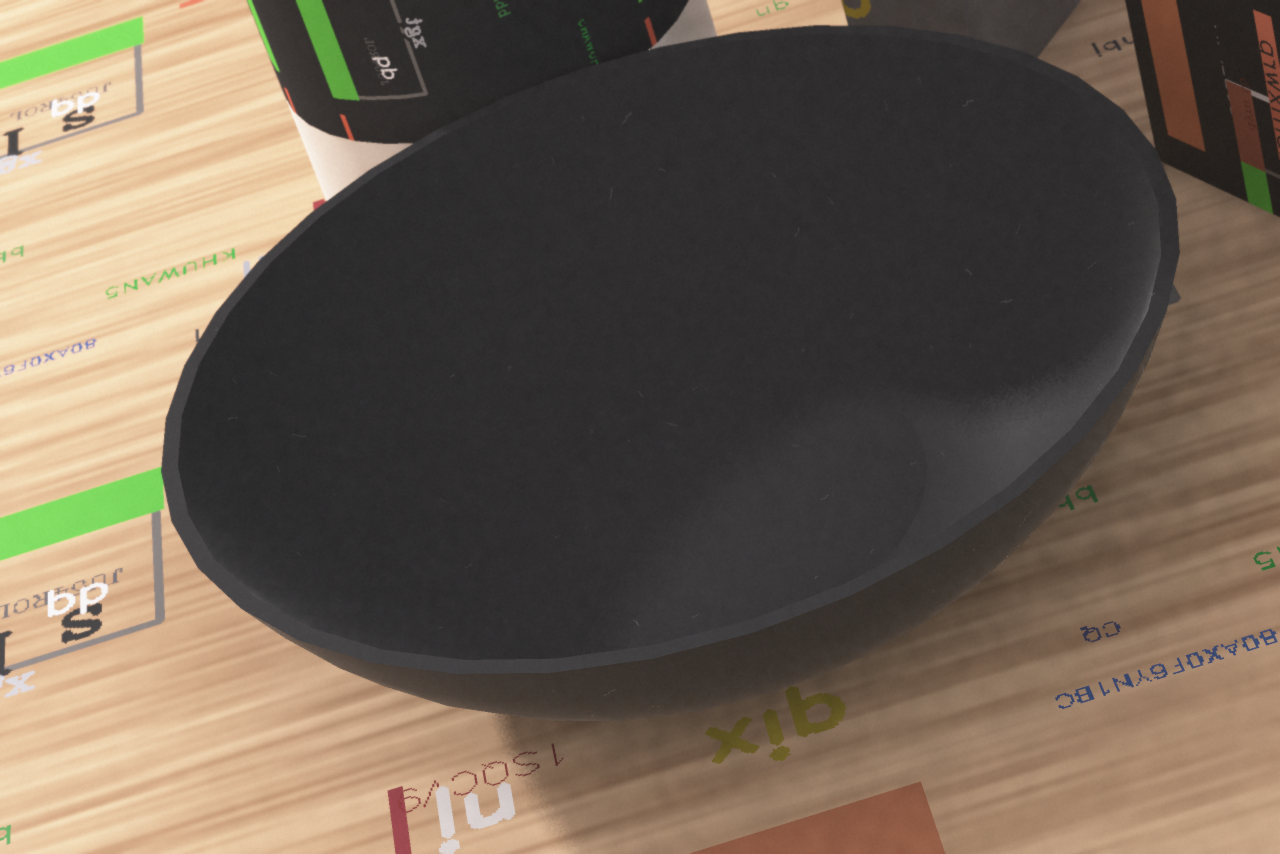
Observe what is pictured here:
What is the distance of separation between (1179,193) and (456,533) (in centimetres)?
15.3

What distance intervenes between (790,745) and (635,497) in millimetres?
72

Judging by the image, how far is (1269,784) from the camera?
466 millimetres

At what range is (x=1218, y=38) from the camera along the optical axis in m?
0.561

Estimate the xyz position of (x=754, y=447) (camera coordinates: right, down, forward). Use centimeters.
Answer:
(2.1, 0.4, 55.9)

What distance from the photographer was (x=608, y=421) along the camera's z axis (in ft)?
1.894

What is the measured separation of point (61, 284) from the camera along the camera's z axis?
679 mm

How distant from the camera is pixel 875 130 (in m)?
0.580

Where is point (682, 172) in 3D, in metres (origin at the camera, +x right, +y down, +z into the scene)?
(0.008, -0.048, 0.594)

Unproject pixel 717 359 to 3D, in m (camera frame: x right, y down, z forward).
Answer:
(0.014, -0.013, 0.582)

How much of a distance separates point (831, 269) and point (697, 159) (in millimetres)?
35

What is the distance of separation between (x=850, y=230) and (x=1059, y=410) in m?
0.073

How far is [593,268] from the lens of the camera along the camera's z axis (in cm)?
59.3

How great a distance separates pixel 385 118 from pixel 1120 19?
0.157m

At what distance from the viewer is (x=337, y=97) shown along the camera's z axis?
0.605 m

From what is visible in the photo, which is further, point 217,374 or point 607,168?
point 607,168

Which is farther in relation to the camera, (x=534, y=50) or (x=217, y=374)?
(x=534, y=50)

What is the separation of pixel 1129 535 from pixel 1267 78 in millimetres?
93

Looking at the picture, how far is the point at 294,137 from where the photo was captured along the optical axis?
0.702 metres

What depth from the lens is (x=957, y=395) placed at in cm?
55.3
